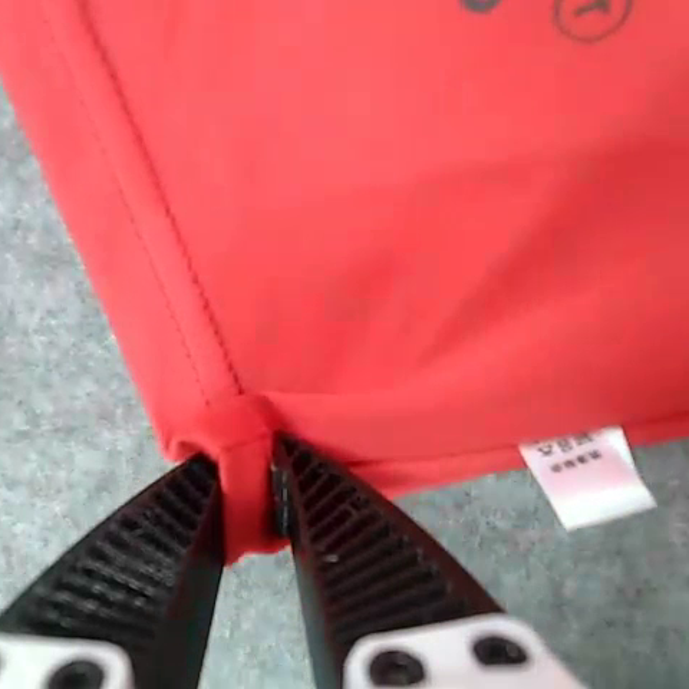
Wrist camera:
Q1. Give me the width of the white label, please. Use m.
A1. 0.017 m

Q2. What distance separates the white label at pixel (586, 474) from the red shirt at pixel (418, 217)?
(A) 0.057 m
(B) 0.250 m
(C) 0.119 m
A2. (A) 0.057 m

